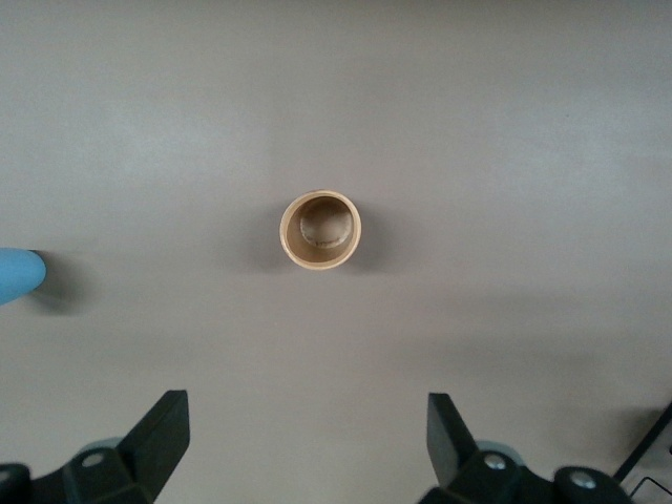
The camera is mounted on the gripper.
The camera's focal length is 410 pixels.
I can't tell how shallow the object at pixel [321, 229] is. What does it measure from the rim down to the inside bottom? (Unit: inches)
~4.6 inches
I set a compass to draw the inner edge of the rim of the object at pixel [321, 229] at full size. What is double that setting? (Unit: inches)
~2.9 inches
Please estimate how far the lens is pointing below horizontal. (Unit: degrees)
~82°
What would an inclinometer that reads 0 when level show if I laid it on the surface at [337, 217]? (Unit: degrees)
~4°
